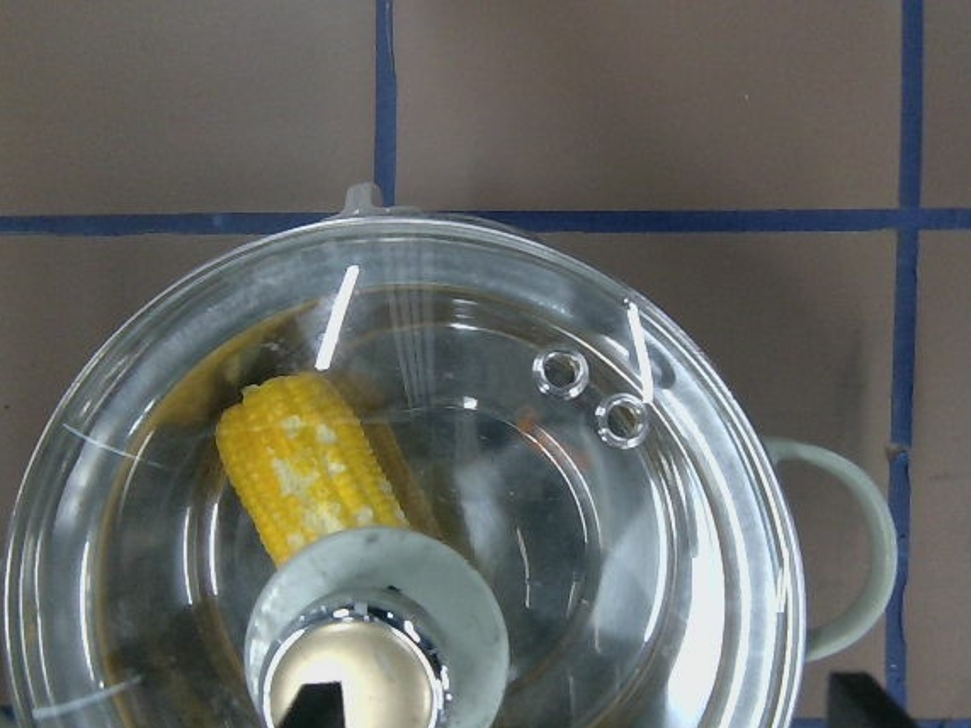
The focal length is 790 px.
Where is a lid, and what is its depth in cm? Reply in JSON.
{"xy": [555, 437], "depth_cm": 32.8}
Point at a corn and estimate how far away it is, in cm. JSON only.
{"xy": [301, 463], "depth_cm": 28.1}
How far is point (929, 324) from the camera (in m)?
0.364
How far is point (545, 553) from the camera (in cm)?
33.7
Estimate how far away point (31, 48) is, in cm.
36.9
